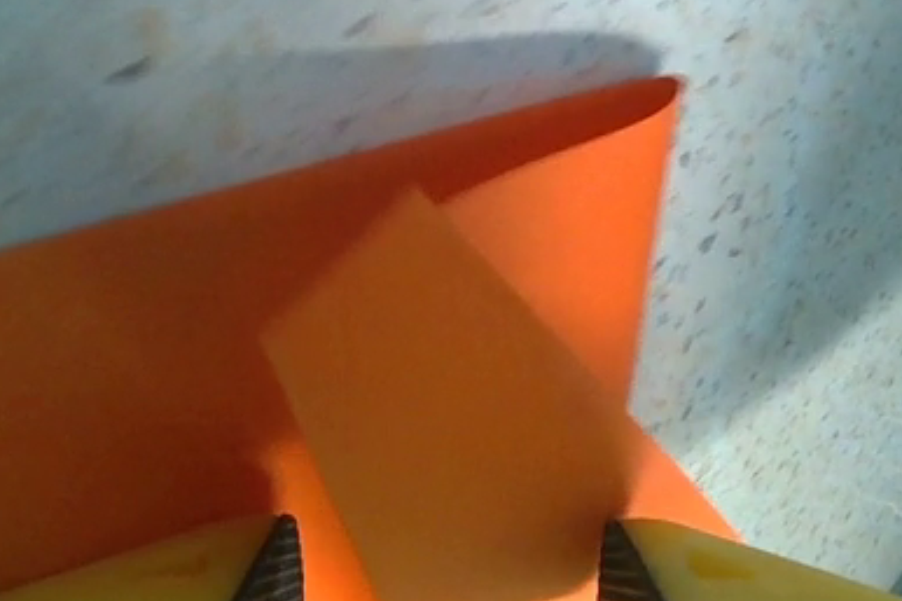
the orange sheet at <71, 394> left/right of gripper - Left
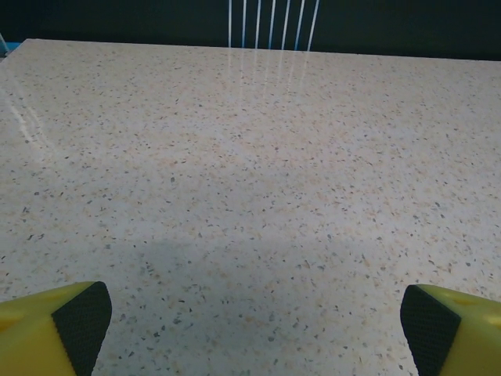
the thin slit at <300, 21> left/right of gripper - Right
